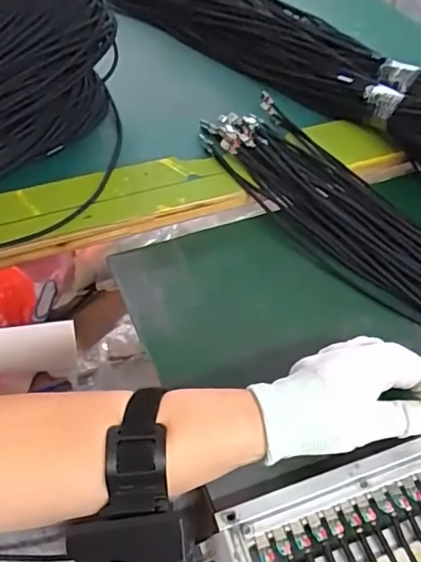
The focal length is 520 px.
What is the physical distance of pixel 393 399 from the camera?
0.33 meters

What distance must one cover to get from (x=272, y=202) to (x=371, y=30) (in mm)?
403

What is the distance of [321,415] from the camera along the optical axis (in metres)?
0.33

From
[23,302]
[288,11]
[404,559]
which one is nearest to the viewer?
[404,559]

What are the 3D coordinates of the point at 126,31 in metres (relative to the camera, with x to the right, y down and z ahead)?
(-0.117, -0.353, 0.758)

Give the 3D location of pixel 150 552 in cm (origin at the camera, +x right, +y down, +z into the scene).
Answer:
(-3.4, 15.6, 29.5)

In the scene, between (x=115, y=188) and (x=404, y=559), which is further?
(x=115, y=188)

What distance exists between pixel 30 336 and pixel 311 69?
1.789 ft

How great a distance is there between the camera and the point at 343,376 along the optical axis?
33.4 centimetres

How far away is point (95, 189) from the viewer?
538 mm

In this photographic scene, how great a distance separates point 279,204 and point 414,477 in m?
0.30

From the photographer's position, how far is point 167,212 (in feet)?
1.70

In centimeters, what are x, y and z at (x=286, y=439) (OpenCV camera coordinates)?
(4.9, 10.3, 32.7)

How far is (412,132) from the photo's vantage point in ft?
1.75

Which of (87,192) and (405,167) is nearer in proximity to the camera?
(87,192)

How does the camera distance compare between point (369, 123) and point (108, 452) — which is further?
point (369, 123)

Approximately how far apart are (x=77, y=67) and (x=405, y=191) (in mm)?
367

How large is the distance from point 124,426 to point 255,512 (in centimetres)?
10.1

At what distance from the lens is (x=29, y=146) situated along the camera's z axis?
1.734ft

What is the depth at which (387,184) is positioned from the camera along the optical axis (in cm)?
57.4

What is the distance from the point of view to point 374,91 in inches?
22.64

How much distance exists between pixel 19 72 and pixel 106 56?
0.10 meters

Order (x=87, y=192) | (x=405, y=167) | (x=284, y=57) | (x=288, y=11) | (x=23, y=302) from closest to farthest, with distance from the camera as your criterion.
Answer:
1. (x=87, y=192)
2. (x=405, y=167)
3. (x=284, y=57)
4. (x=288, y=11)
5. (x=23, y=302)
